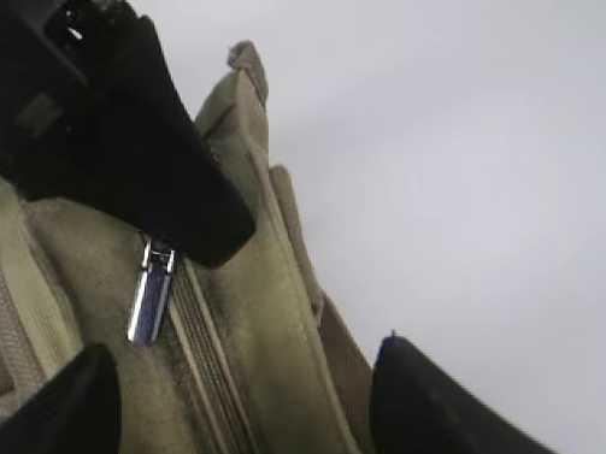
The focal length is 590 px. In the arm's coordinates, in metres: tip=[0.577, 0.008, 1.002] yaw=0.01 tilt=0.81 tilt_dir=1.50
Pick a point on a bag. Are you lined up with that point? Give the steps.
Bag: pixel (277, 354)
Spot straight below the gripper: (226, 424)
Error right in the image ≈ 0.013 m
Error up in the image ≈ 0.019 m
Image right, in the arm's axes = (cos(yaw), sin(yaw)) = (cos(0.01), sin(0.01)) = (1.000, 0.010)
Image up, in the arm's axes = (-sin(yaw), cos(yaw)) = (-0.010, 1.000)
Move = error right × image right + error up × image up = 0.013 × (1.000, 0.010) + 0.019 × (-0.010, 1.000) = (0.013, 0.019) m
Goal = tip + move = (0.577, 0.008) + (0.013, 0.019) = (0.590, 0.027) m
Distance to move = √(0.013² + 0.019²) = 0.023 m
Lined up (within 0.02 m)? 0.023 ≥ 0.02, so no
